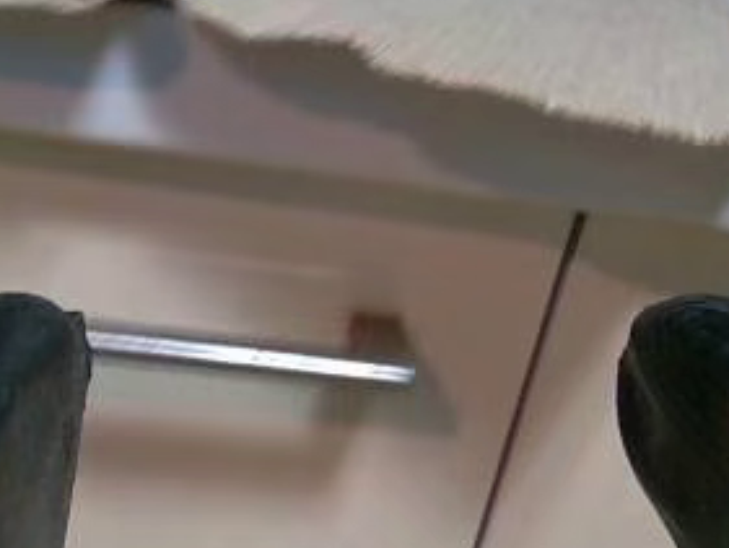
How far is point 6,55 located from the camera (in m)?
0.243

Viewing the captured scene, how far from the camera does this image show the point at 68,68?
9.72 inches

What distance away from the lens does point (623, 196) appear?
11.22 inches

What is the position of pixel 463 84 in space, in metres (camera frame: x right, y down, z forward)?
(0.021, -0.041, 0.227)

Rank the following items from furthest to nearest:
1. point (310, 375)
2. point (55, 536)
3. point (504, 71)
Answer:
1. point (310, 375)
2. point (504, 71)
3. point (55, 536)

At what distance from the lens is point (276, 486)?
1.108ft

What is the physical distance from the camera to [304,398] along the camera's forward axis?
12.68 inches

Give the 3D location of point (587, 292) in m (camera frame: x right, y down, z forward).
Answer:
(0.066, 0.005, 0.314)

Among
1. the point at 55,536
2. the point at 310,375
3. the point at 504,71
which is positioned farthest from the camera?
the point at 310,375

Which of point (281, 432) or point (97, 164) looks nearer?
point (97, 164)

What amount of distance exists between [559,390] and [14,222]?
0.567ft

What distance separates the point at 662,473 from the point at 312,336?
0.713 ft

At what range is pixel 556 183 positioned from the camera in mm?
278

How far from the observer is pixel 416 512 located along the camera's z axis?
1.145ft

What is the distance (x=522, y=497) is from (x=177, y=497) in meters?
0.114

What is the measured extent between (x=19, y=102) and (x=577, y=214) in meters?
0.155

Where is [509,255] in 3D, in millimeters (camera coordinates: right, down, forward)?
(42, -5, 305)

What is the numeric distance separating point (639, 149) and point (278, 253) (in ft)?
0.332

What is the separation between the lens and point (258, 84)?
25.1 cm

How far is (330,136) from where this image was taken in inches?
10.35

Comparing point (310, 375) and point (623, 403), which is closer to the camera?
point (623, 403)

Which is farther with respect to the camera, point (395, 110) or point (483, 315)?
point (483, 315)

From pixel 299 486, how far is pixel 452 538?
2.25 inches
